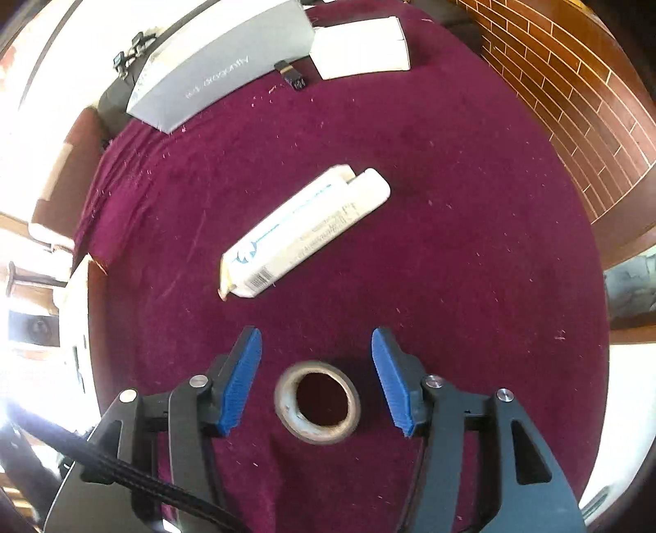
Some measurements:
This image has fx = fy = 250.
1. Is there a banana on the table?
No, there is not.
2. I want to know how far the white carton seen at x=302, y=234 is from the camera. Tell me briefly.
I'd estimate 16.2 centimetres.
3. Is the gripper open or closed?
It is open.
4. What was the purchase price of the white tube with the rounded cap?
The purchase price cannot be determined from the photo.
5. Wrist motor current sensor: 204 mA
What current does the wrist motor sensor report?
The wrist motor sensor reports a current of 204 mA.
